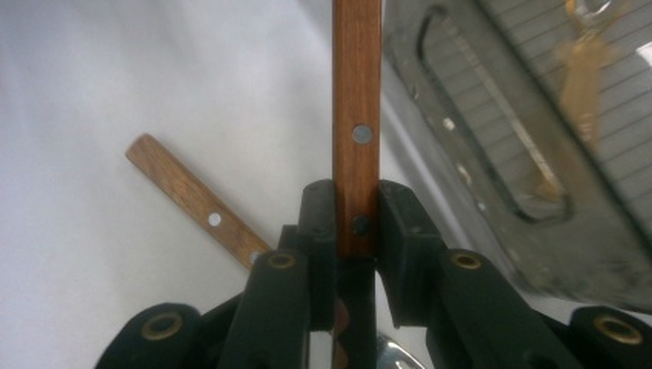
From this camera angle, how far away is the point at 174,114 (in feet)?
0.584

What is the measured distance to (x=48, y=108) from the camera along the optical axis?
0.183 m

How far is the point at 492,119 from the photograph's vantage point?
0.112m

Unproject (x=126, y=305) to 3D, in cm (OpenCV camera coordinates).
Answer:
(-9.3, 5.7, 15.6)

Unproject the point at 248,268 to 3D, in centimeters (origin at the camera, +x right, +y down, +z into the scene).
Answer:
(-3.3, 3.6, 14.5)

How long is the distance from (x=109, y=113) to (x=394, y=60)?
0.505ft

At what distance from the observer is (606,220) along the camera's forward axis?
0.084 meters

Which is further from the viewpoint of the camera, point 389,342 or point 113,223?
point 113,223

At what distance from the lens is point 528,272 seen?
0.137 metres

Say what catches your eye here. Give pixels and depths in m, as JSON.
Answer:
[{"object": "knife handle", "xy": [355, 116], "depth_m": 0.084}]

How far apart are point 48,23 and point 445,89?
8.94 inches

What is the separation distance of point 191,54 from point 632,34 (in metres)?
0.232

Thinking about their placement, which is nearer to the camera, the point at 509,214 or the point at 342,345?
the point at 342,345

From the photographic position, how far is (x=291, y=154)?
169mm

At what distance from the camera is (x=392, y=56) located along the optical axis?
0.553 ft

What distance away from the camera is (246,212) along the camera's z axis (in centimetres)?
16.3

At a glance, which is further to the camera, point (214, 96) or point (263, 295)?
point (214, 96)

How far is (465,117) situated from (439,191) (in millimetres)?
43
